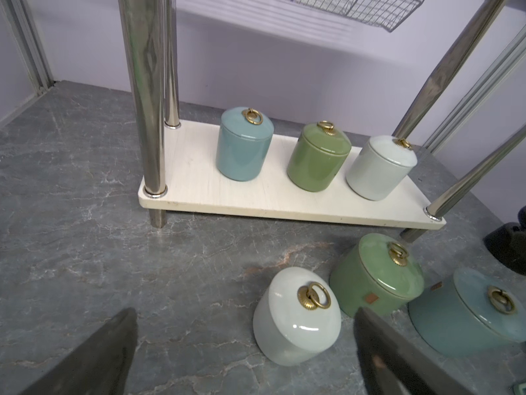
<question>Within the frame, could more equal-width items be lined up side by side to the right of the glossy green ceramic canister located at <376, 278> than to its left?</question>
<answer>no</answer>
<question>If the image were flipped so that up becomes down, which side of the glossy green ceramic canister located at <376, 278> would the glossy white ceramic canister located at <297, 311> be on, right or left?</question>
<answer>left</answer>
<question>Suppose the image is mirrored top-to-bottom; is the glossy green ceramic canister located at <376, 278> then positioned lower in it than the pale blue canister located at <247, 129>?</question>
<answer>no</answer>
